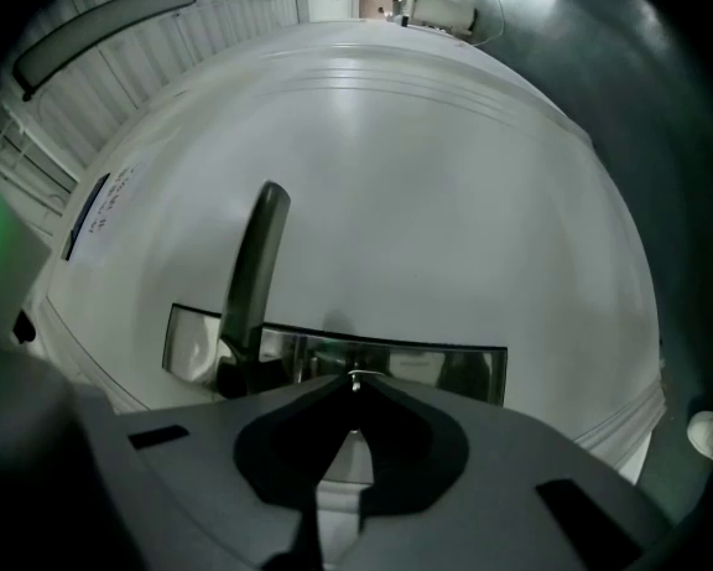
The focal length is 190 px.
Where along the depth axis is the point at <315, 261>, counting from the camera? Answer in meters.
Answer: The camera is 0.168 meters from the point at <315, 261>.
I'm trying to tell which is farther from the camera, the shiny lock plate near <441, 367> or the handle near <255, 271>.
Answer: The shiny lock plate lies farther out.
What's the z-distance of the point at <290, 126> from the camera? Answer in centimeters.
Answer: Around 22.9 centimeters.
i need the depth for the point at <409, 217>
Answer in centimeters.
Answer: Close to 18.3 centimeters.
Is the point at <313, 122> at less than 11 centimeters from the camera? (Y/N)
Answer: N
